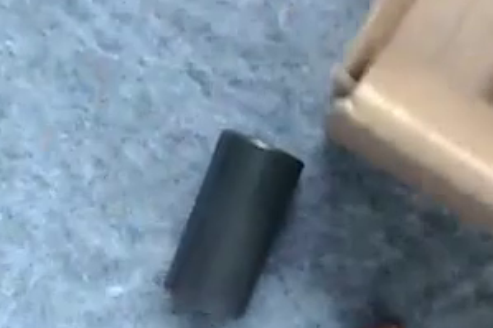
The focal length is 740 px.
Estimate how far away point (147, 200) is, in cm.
16.0
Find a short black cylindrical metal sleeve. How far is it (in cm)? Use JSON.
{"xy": [249, 182], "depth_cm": 14.2}
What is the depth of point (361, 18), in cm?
15.3
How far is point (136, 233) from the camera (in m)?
0.16
